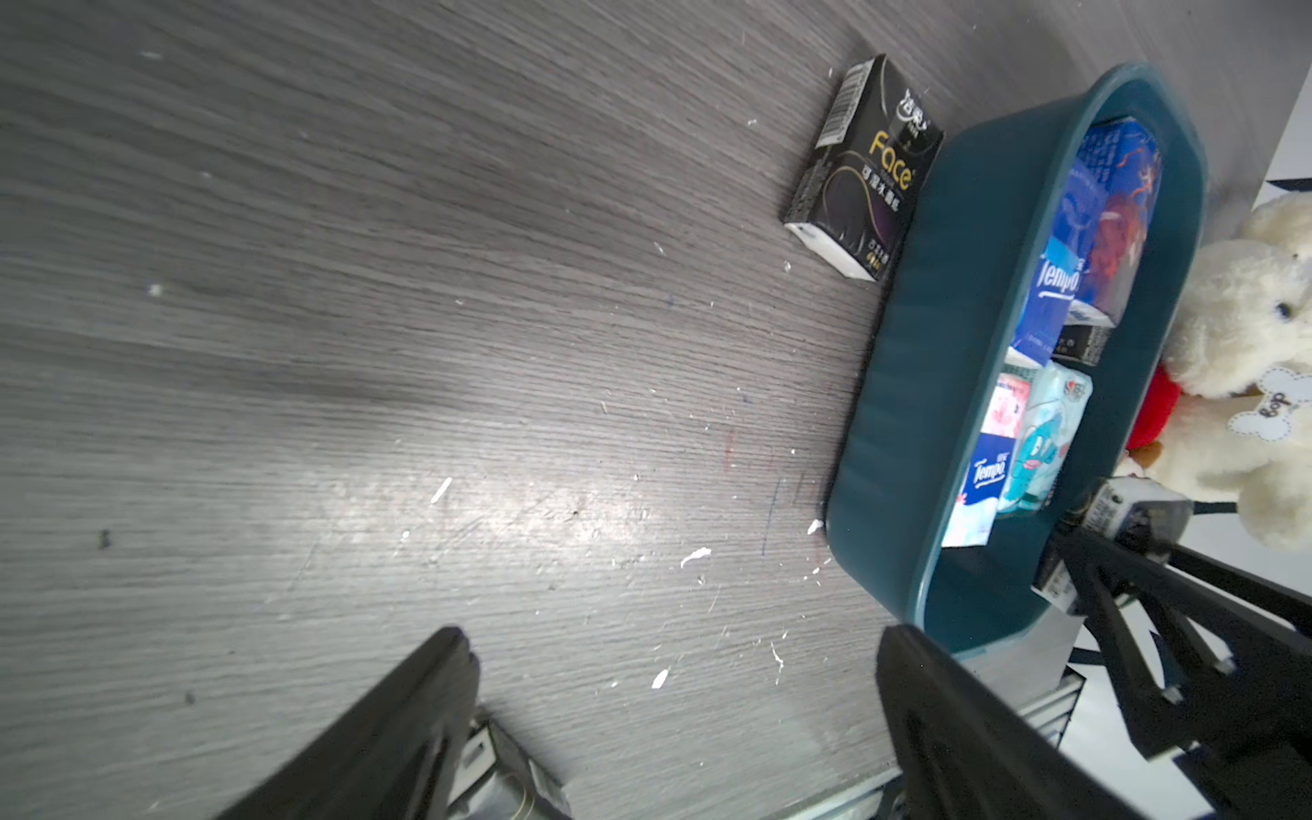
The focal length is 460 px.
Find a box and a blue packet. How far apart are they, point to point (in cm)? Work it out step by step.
Box: pixel (877, 146), depth ≈ 17.1 cm
Blue packet: pixel (1054, 285), depth ≈ 18.5 cm
Gap in the image plane ≈ 9.0 cm
Depth gap = 18.5 - 17.1 = 1.4 cm
Total distance = √(gap in the image plane² + depth gap²) = √(9.0² + 1.4²) = 9.1 cm
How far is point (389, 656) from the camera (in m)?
0.152
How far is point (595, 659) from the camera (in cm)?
19.5
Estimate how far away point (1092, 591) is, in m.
0.202
